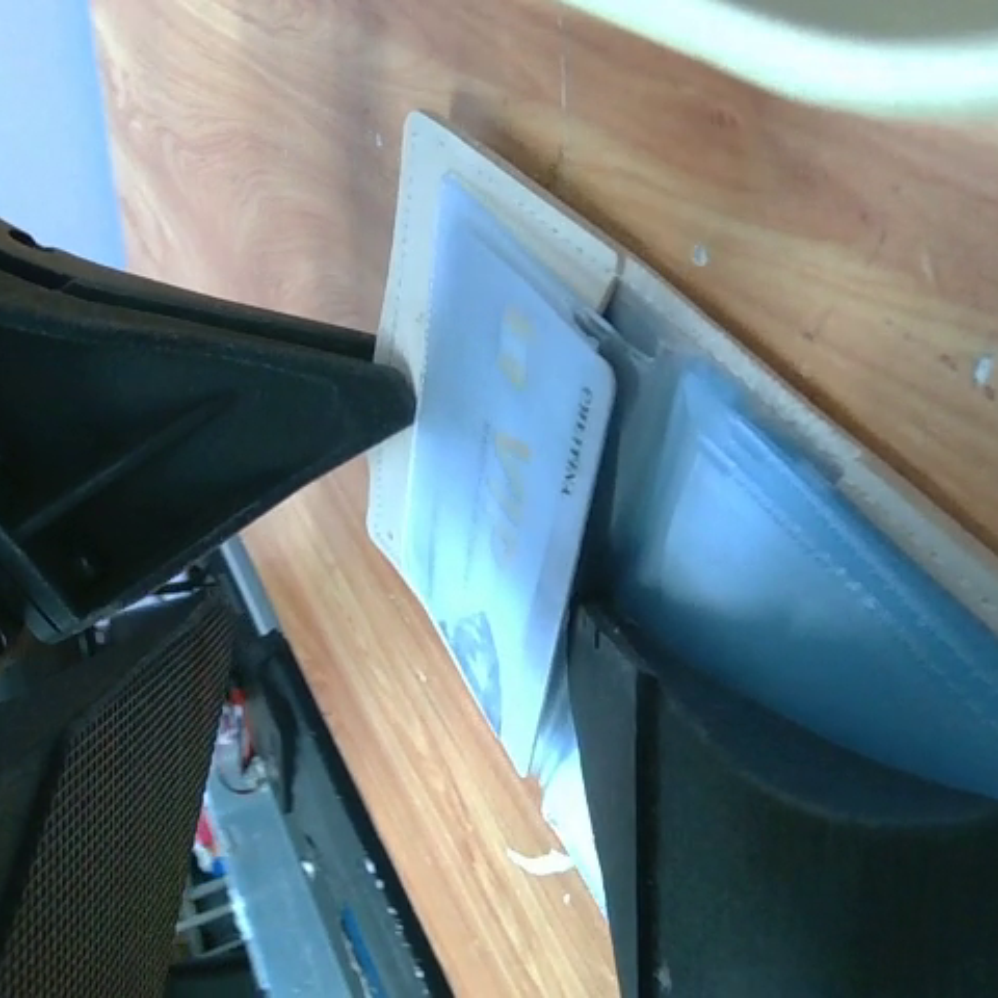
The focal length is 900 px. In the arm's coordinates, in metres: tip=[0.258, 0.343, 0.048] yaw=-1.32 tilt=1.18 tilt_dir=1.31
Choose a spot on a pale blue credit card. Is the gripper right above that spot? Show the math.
Pale blue credit card: pixel (514, 389)
Going straight down, the gripper lands at: (498, 588)
Offset right in the image ≈ 0.003 m
Offset up in the image ≈ 0.036 m
Image right, in the arm's axes = (cos(yaw), sin(yaw)) = (cos(-1.32), sin(-1.32)) = (0.248, -0.969)
Image up, in the arm's axes = (-sin(yaw), cos(yaw)) = (0.969, 0.248)
Move = offset right · image right + offset up · image up = 0.003 · (0.248, -0.969) + 0.036 · (0.969, 0.248) = (0.036, 0.006) m
Goal = tip + move = (0.258, 0.343) + (0.036, 0.006) = (0.294, 0.349) m
Distance to move = √(0.036² + 0.006²) = 0.036 m
Lined up (within 0.02 m)? 0.036 ≥ 0.02, so no
